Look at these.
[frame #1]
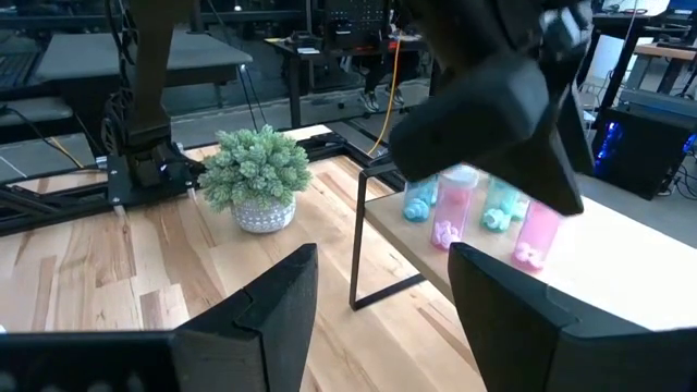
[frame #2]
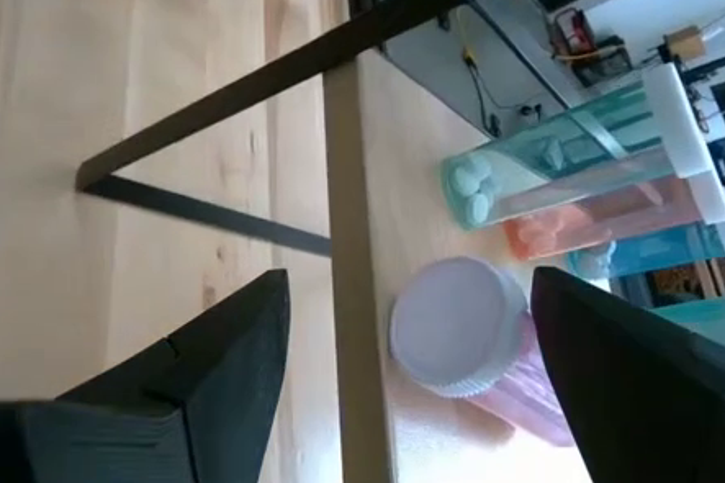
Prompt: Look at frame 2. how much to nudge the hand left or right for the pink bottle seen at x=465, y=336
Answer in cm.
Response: 0.8cm right

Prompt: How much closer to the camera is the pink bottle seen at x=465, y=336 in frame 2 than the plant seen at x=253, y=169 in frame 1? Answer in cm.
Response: 33.7cm

